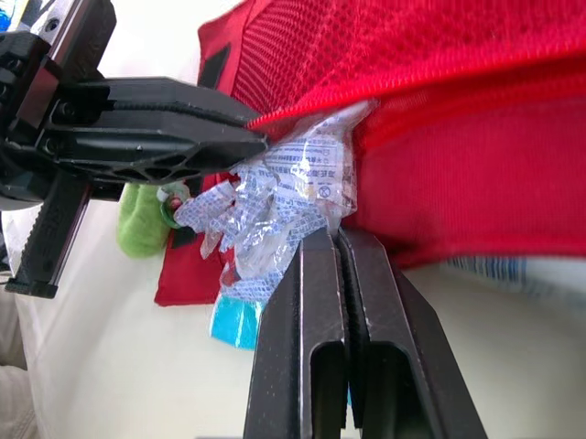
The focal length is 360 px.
Depth estimate for the spot at x=359, y=282, please. Answer in inches. No need to be exact. Answer: Around 3 in.
Where along the depth axis is the spot at x=299, y=182, counting from the camera? Answer in inches. No need to be exact. Answer: Around 4 in.
How distant is the spot at x=300, y=176 from the spot at x=387, y=197? Answer in inches. No need to be exact. Answer: Around 1 in.
